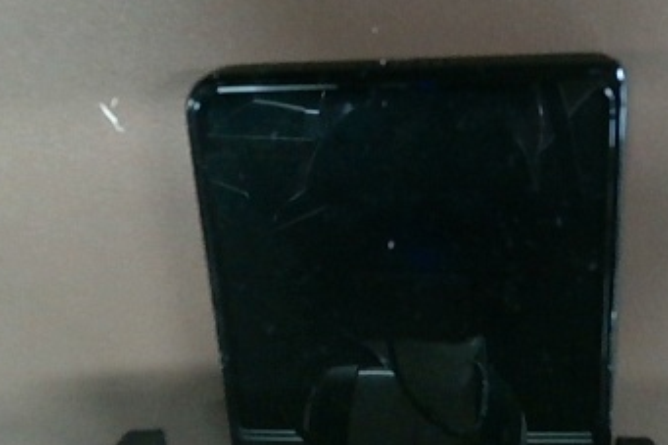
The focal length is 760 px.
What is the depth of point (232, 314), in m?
0.128
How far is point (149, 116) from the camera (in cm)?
13.2
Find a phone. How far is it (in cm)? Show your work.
Pixel: (410, 214)
Edge pixels: (220, 349), (610, 349)
Span in the image = 610 - 220 = 390 px
True span ≈ 6.7 cm
Distance = focal length · true span / span in the image = 760 · 6.7 / 390 = 13.1 cm
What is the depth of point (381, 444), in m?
0.135
